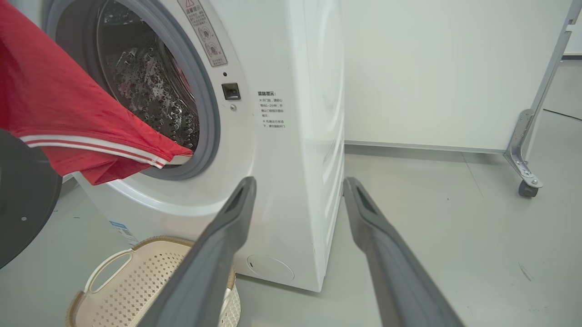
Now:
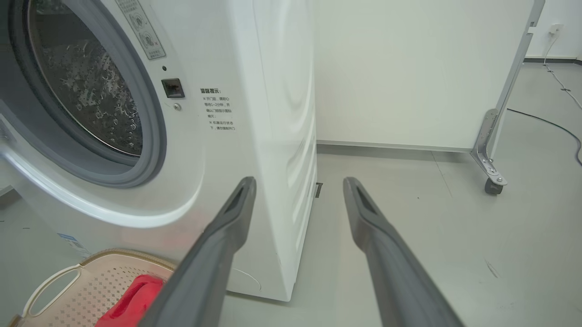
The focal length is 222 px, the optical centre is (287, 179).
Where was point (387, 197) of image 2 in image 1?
[415, 197]
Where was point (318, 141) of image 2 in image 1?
[346, 142]
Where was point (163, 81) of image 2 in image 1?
[222, 85]
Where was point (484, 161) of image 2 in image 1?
[518, 162]
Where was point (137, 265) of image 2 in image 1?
[181, 251]
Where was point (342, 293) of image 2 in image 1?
[370, 288]
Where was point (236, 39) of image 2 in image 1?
[293, 48]
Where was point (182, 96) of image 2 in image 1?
[238, 98]
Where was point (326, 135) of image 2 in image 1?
[355, 135]
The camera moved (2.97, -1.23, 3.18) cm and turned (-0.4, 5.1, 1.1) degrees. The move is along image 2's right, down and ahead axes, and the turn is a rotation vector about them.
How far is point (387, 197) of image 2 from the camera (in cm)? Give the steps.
Same point in image 1: (415, 197)
Lens distortion: small
Corrected for the turn = (415, 197) rotated by (0.4, -5.1, -1.1) degrees = (390, 192)
Parallax in y = 192 - 197 = -5 px, too small to triangulate
Depth by eye ≈ 78.4 cm
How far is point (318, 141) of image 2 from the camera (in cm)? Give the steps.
Same point in image 1: (346, 142)
Lens distortion: small
Corrected for the turn = (346, 142) rotated by (0.4, -5.1, -1.1) degrees = (325, 140)
Parallax in x = 325 - 318 = 7 px, too small to triangulate
Depth by eye ≈ 99.4 cm
